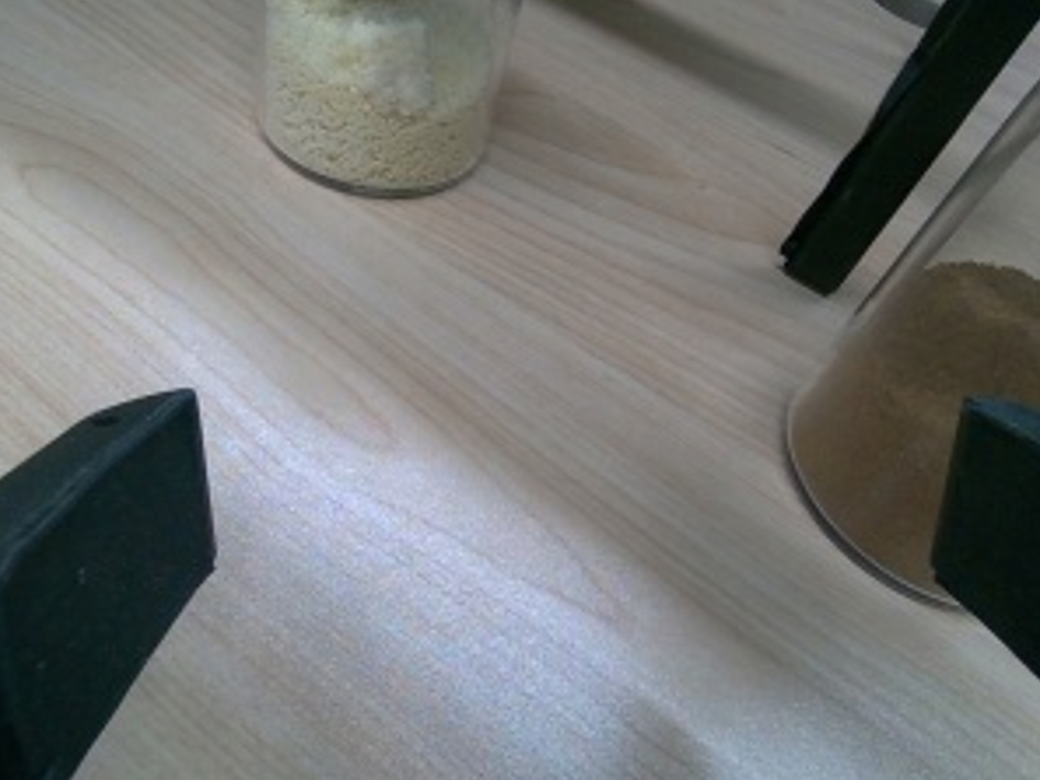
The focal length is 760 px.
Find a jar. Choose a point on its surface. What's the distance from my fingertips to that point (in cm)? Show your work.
Where the fingertips would meet: pixel (562, 421), depth ≈ 11.2 cm
Jar: pixel (386, 15), depth ≈ 15.2 cm
Forward = object depth − fingertip depth = 15.2 − 11.2 = 4.0 cm
Right of the fingertips ≈ -3.2 cm
Down from the fingertips ≈ -7.9 cm
Total distance = √(forward² + right² + down²) = √(4.0² + (-3.2)² + (-7.9)²) = 9.4 cm
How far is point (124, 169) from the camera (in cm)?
16.8
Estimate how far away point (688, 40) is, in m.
0.282
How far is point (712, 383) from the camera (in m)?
0.164
